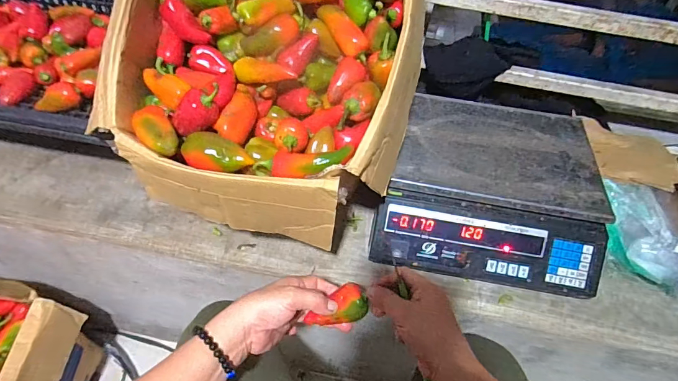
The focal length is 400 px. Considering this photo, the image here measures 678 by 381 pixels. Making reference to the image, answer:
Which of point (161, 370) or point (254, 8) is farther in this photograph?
point (254, 8)

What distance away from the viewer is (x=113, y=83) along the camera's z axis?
426 mm

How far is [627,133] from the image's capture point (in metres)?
0.824

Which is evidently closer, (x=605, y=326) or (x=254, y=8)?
(x=254, y=8)

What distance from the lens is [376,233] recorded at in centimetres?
59.9

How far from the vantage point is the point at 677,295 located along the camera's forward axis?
2.018 feet

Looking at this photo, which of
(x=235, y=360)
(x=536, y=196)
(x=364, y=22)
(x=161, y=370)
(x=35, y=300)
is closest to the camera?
(x=161, y=370)

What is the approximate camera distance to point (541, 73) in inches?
29.18

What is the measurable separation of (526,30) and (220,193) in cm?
61.3

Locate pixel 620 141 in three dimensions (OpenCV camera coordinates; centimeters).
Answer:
(55.6, -9.6, 78.1)

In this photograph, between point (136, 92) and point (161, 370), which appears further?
point (136, 92)

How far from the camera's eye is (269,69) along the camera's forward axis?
1.574ft

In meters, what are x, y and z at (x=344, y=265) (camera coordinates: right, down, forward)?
(0.008, 0.116, 0.614)

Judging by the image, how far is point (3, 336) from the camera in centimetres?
66.2

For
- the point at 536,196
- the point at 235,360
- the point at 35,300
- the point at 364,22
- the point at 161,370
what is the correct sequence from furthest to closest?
the point at 35,300, the point at 536,196, the point at 364,22, the point at 235,360, the point at 161,370

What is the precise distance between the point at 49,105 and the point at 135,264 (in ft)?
0.953

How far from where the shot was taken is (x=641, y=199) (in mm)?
692

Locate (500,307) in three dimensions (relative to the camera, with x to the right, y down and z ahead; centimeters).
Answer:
(24.1, 17.5, 59.1)

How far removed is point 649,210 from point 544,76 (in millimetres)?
295

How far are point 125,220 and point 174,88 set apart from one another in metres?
0.282

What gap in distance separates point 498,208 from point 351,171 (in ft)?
0.950

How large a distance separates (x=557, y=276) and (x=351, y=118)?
394mm

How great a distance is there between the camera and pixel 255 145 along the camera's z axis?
461 mm
